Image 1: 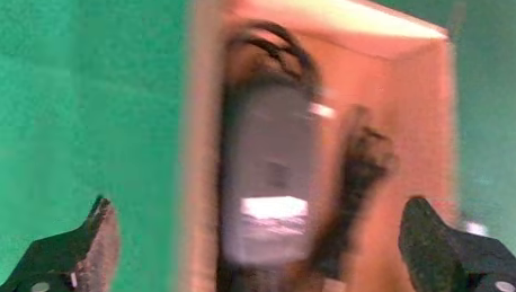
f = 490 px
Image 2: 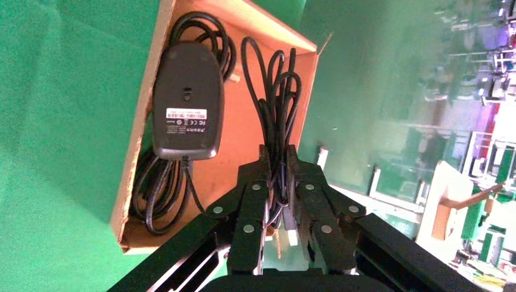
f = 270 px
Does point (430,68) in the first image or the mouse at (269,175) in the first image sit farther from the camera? Point (430,68) in the first image.
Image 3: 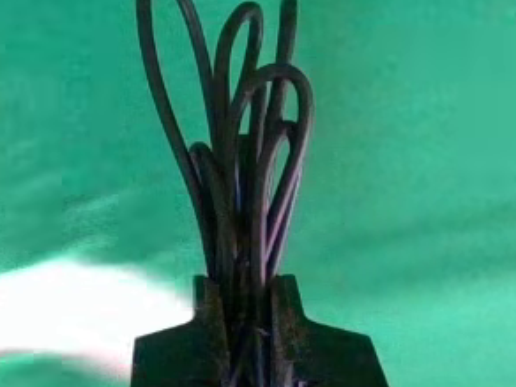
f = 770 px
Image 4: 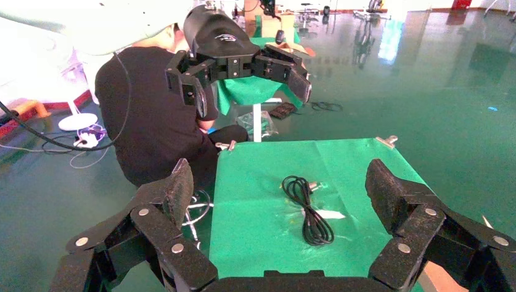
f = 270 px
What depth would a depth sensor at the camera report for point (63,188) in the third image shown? 20.7cm.
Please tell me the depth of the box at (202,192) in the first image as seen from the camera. 26.3cm.
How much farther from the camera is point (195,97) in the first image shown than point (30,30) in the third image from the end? 11.2cm.
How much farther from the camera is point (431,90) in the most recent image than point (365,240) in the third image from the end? 245.2cm.
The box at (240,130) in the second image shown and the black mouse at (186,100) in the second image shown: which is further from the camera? The box.
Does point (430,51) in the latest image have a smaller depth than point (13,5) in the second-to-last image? No.
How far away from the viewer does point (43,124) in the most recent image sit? 213.5cm.
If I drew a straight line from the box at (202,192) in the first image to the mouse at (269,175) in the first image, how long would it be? 3.7cm.
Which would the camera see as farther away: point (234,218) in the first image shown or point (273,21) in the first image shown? Point (273,21) in the first image shown.
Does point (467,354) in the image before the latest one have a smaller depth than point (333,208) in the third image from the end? No.
